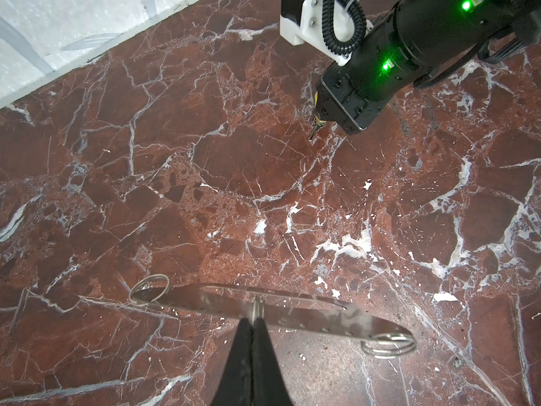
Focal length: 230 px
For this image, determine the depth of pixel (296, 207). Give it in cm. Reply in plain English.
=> The depth of pixel (296, 207) is 32.0 cm.
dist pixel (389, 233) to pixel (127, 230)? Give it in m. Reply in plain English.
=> The estimated distance from pixel (127, 230) to pixel (389, 233) is 0.360 m.
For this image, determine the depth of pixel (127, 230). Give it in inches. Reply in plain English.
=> The distance from the camera to pixel (127, 230) is 12.1 in.
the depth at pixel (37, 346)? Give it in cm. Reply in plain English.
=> Seen from the camera, pixel (37, 346) lies at a depth of 27.7 cm.
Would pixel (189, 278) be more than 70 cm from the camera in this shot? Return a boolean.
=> False
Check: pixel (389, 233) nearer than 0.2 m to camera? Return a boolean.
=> False
